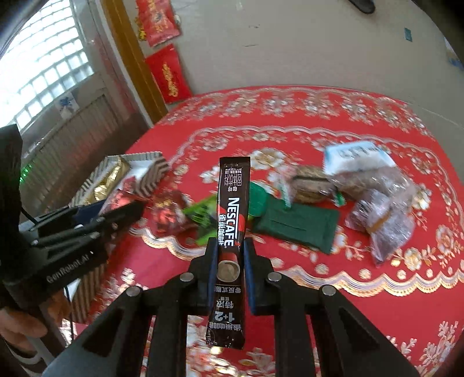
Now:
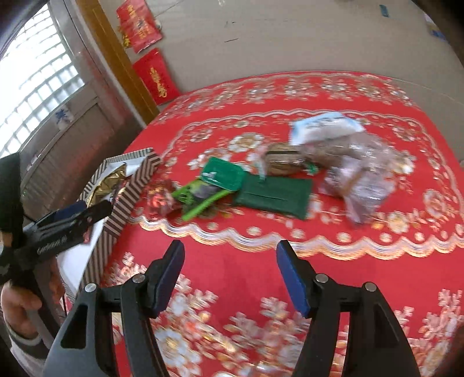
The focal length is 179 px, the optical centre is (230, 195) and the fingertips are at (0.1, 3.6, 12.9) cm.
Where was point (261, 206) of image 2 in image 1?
[285, 236]
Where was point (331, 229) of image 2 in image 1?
[354, 265]
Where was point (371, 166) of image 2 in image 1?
[398, 203]
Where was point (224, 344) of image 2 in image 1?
out of view
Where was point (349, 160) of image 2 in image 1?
[377, 195]
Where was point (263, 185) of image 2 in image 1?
[288, 212]
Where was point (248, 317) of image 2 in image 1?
[266, 352]
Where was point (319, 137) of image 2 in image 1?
[352, 168]
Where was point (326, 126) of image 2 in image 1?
[361, 157]
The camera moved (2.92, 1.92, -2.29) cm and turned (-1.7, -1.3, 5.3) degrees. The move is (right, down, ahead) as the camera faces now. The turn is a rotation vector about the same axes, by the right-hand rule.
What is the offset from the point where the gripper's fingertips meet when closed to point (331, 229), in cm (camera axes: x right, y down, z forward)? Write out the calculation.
Same point in image 1: (354, 265)
Lens distortion: too large to triangulate
Estimated depth ≈ 15.8 cm
Right of the camera ≈ 10.3 cm
Down from the camera ≈ 3.4 cm
Offset = (right, down, depth) − fingertips = (10.3, 3.4, 15.8) − (0.1, 3.6, 12.9) = (10.2, -0.2, 2.9) cm
Would the fingertips close on that exact spot? no
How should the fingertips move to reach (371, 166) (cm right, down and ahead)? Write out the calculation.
Same point in image 1: (398, 203)
Lens distortion: too large to triangulate
Estimated depth ≈ 14.6 cm
Right of the camera ≈ 15.3 cm
Down from the camera ≈ -3.2 cm
Offset = (right, down, depth) − fingertips = (15.3, -3.2, 14.6) − (0.1, 3.6, 12.9) = (15.2, -6.8, 1.7) cm
Would the fingertips close on that exact spot? no
